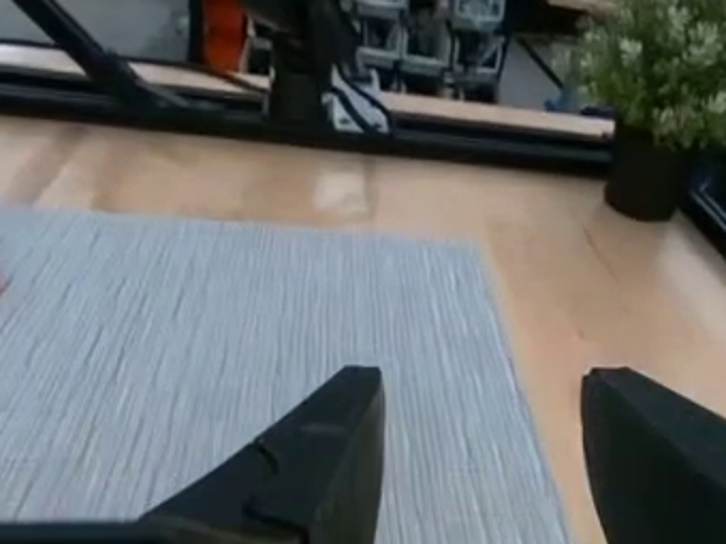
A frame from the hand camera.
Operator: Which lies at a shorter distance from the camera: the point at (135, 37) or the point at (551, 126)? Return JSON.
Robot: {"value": "point at (551, 126)"}
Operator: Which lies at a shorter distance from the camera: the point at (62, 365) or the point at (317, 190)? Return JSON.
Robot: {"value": "point at (62, 365)"}
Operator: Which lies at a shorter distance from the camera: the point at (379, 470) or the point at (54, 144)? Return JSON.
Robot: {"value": "point at (379, 470)"}
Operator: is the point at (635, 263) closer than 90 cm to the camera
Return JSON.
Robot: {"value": true}
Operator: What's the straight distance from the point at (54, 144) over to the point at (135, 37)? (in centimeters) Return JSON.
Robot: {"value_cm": 221.6}
